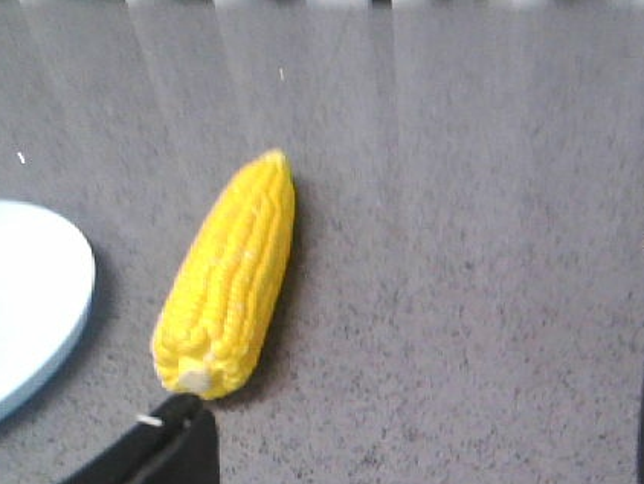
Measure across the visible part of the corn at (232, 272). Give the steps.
Real span ≈ 4.8 cm
Edge pixels: (187, 257), (279, 288)
Span in the image = √((279 − 187)² + (288 − 257)²) = 97 px
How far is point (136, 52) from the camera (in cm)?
63.7
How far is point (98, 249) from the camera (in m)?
0.447
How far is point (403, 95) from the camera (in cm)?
57.1
